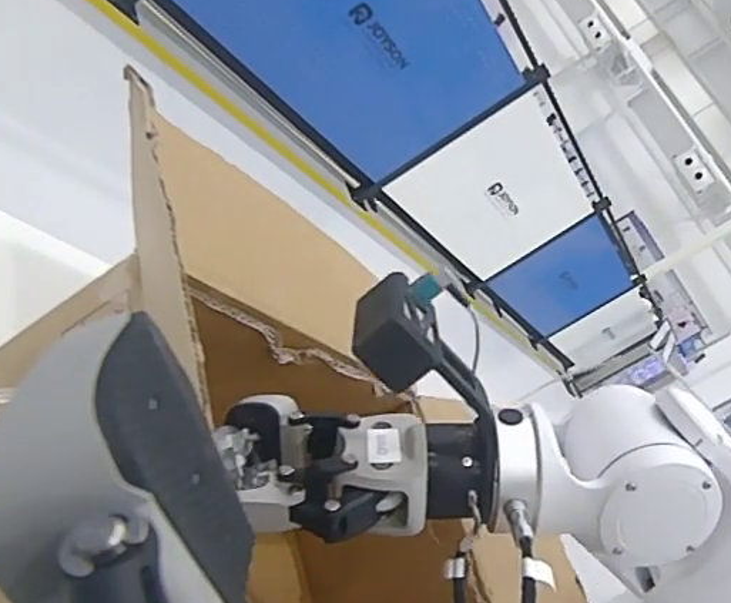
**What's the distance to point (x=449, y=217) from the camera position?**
about 3.94 meters

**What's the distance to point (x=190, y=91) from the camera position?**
about 2.57 meters

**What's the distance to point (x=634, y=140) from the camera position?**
about 6.77 meters

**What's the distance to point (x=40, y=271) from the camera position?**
about 0.56 meters

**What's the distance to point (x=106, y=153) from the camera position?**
about 1.97 meters

